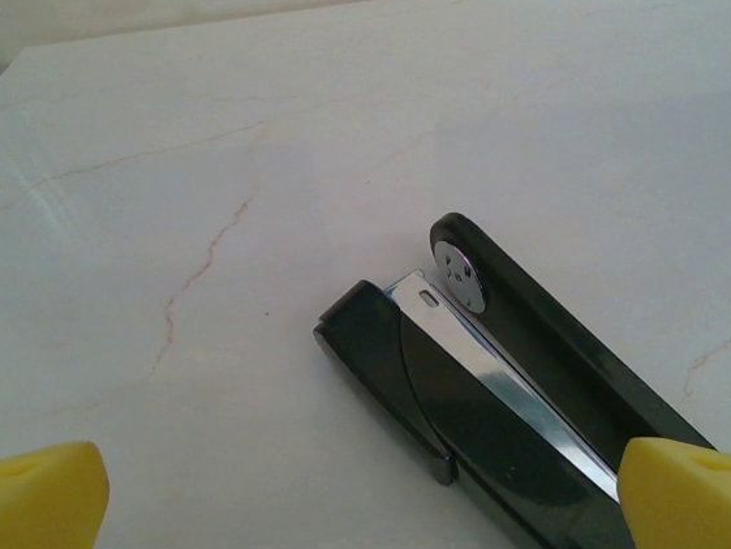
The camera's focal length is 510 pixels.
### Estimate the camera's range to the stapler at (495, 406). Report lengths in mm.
around 137 millimetres

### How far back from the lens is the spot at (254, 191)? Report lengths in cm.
around 25.0 centimetres

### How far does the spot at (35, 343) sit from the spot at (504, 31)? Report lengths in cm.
around 31.5 centimetres

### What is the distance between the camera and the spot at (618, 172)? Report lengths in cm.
around 23.2 centimetres

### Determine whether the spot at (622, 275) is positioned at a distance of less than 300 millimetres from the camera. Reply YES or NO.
YES

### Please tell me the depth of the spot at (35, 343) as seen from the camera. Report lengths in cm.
around 20.0 centimetres

